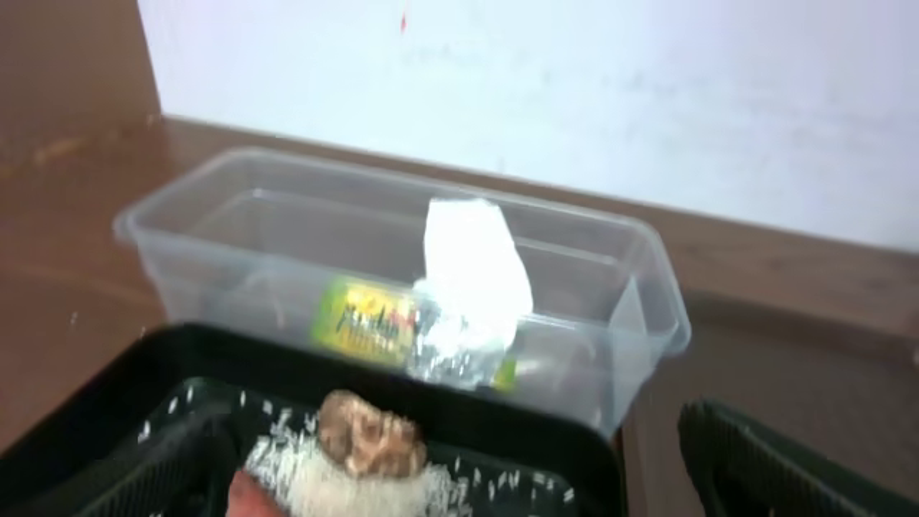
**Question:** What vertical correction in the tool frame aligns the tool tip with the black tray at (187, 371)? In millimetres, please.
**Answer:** down by 114 mm

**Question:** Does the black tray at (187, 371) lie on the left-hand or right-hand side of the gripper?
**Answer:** left

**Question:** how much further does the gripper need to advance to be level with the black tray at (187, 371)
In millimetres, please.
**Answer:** 154 mm

